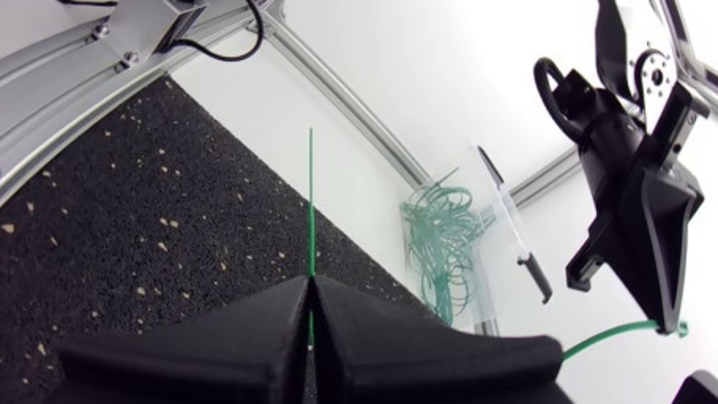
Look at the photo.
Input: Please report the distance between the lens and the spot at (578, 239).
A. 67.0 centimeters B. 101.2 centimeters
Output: A
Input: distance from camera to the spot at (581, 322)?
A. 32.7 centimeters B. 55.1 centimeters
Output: B
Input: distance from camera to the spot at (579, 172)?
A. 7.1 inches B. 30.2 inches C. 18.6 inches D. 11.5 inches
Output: B
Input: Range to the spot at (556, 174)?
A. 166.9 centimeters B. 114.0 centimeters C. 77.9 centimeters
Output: C
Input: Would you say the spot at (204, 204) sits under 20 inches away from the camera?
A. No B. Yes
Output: B
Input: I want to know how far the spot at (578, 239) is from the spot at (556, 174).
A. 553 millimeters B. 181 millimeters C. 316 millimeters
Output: B
